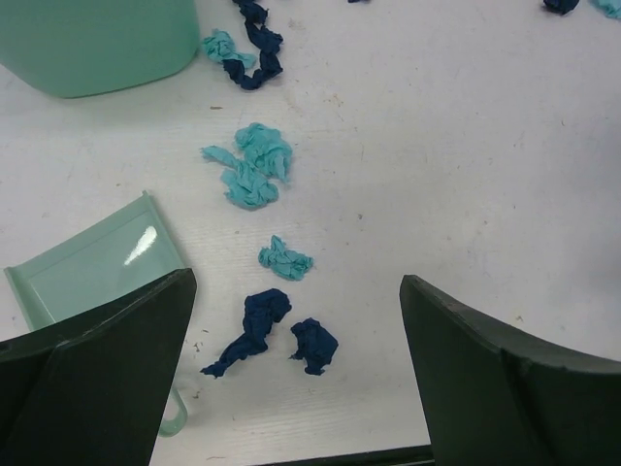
At what distance from the camera does the mint-green dustpan near column 87, row 273 appear in centimeters? No need to be exact.
=> 35 cm.
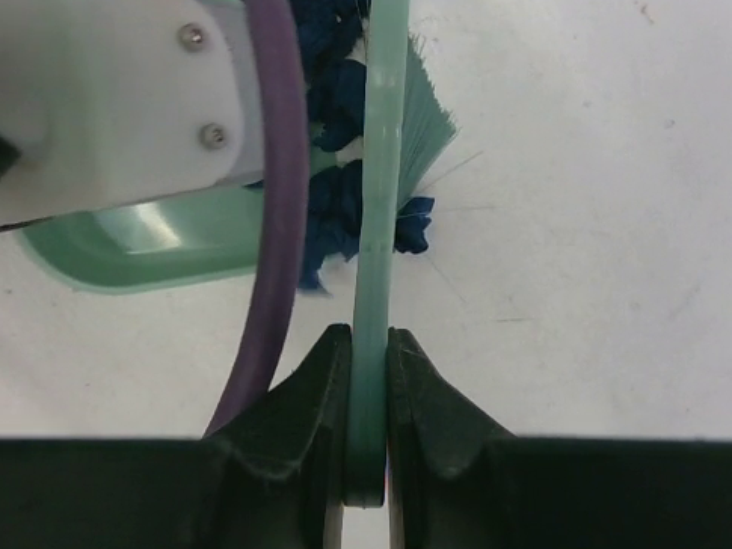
At what distance from the camera does the spot at pixel column 27, row 347 appear in centimeters? No need to be exact.
=> 28 cm.
